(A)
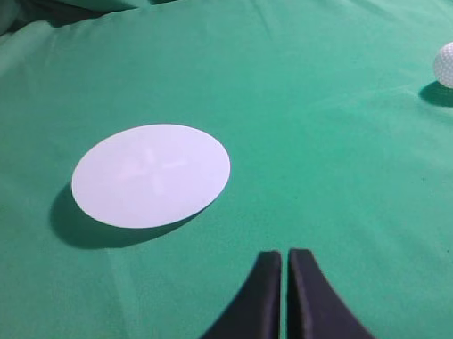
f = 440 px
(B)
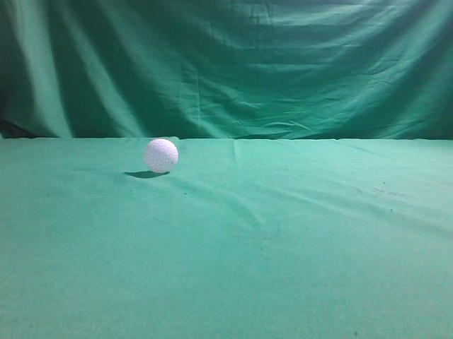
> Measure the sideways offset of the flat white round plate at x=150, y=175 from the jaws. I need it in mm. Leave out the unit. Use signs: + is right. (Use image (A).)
-103
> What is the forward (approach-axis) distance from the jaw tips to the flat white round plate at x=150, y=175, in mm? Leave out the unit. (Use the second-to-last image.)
216
